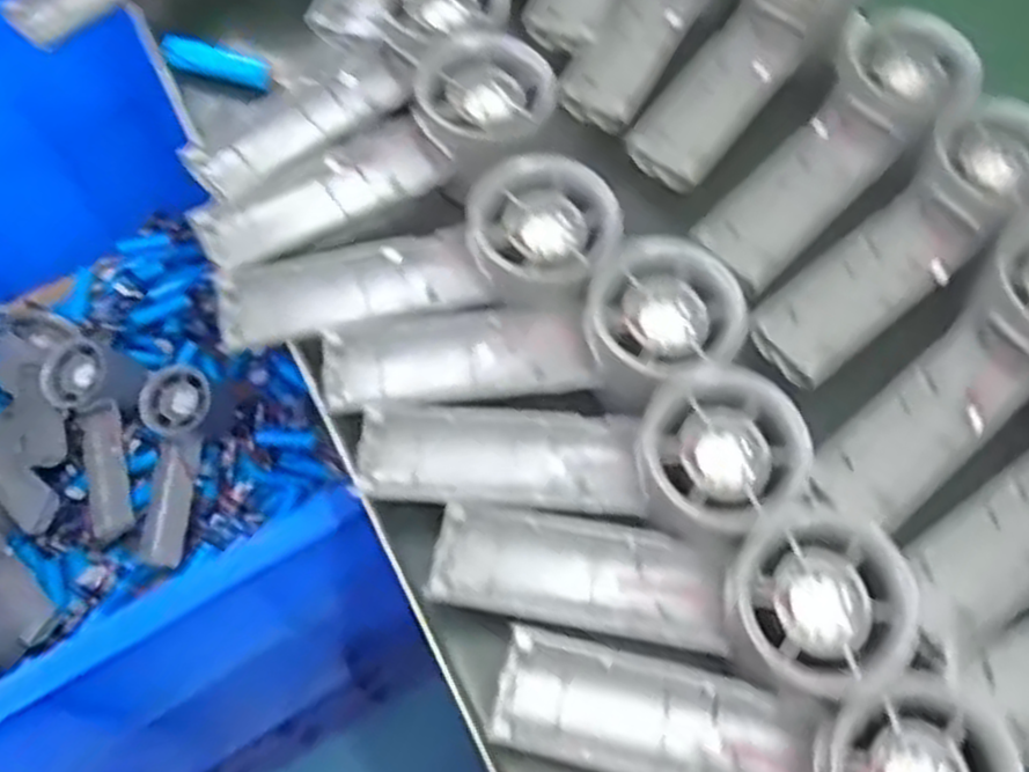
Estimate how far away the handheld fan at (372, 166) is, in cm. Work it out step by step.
Opposite edges: (203, 250), (547, 63)
Physical span ≈ 17.1 cm
Span in pixels = sqrt((547 - 203)^2 + (250 - 63)^2) = 392 px
Focal length ≈ 920 px
Depth = focal length * physical span / span in pixels = 920 * 17.1 / 392 = 40.1 cm
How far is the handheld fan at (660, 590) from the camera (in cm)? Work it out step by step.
Opposite edges: (444, 509), (918, 632)
Physical span ≈ 16.9 cm
Span in pixels = sqrt((918 - 444)^2 + (632 - 509)^2) = 490 px
Depth = focal length * physical span / span in pixels = 920 * 16.9 / 490 = 31.7 cm
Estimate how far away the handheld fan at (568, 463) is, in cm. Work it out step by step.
Opposite edges: (372, 408), (811, 469)
Physical span ≈ 16.3 cm
Span in pixels = sqrt((811 - 372)^2 + (469 - 408)^2) = 443 px
Depth = focal length * physical span / span in pixels = 920 * 16.3 / 443 = 33.9 cm
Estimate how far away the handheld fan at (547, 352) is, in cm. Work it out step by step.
Opposite edges: (337, 413), (738, 280)
Physical span ≈ 16.3 cm
Span in pixels = sqrt((738 - 337)^2 + (413 - 280)^2) = 422 px
Depth = focal length * physical span / span in pixels = 920 * 16.3 / 422 = 35.5 cm
